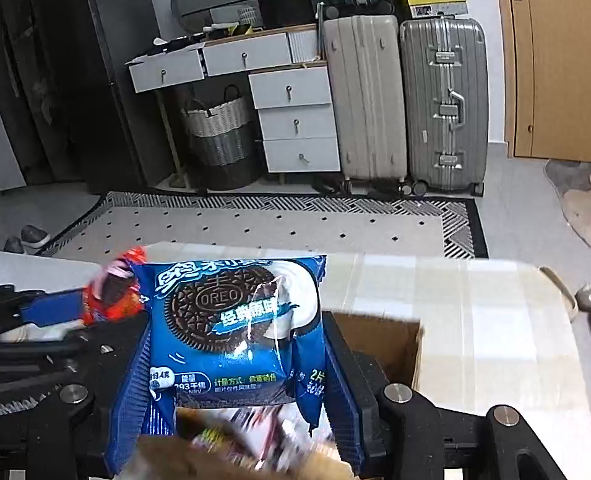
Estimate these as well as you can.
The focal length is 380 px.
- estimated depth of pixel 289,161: 1.76 metres
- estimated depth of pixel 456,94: 1.34 metres
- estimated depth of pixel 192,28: 1.85 metres
